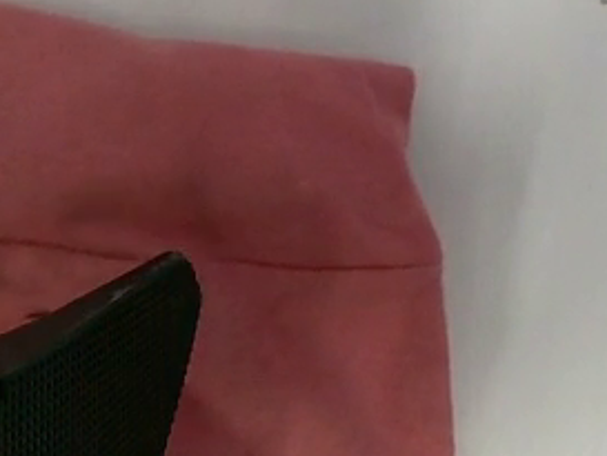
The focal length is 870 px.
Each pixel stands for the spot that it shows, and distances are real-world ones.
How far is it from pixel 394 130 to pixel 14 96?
0.246 feet

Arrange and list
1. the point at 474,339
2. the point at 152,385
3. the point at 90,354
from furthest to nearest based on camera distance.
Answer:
1. the point at 474,339
2. the point at 152,385
3. the point at 90,354

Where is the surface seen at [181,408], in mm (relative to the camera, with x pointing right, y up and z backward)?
(-23, -35, -182)

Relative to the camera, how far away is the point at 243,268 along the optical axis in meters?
0.184

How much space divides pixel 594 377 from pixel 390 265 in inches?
2.38

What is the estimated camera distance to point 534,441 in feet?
0.664

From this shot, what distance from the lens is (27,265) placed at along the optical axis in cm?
17.6

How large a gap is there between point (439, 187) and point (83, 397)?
0.336 ft

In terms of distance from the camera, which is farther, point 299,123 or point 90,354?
point 299,123

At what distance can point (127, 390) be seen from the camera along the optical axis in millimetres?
131

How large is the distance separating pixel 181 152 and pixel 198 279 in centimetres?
2.6

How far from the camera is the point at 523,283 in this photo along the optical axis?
0.659ft

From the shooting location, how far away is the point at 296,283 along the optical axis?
0.186 metres

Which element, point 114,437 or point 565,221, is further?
point 565,221

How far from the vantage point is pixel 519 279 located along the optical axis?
0.658ft

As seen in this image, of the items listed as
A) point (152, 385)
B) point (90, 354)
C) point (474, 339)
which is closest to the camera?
point (90, 354)

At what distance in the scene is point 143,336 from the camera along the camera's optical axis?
137 mm

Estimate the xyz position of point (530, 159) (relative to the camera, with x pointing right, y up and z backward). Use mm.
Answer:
(53, 16, -200)

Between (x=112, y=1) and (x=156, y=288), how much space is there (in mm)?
69

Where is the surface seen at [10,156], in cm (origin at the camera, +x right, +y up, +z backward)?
(-5.4, 1.4, -17.4)

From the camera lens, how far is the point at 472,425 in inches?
7.83

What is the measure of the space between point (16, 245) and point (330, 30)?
3.00 inches

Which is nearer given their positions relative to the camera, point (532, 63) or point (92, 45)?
point (92, 45)
